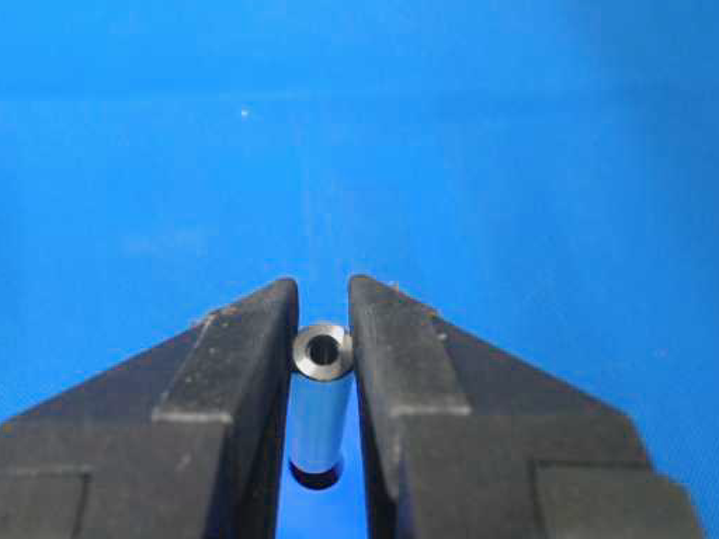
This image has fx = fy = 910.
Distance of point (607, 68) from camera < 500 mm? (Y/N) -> Y
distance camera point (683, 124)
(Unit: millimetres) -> Approximately 321 mm
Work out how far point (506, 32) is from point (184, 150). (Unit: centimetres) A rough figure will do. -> Approximately 13 cm
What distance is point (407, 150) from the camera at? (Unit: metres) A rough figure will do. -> Approximately 0.30 m
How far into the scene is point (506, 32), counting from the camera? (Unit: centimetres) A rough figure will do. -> Approximately 33 cm
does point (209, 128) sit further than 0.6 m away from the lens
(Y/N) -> N
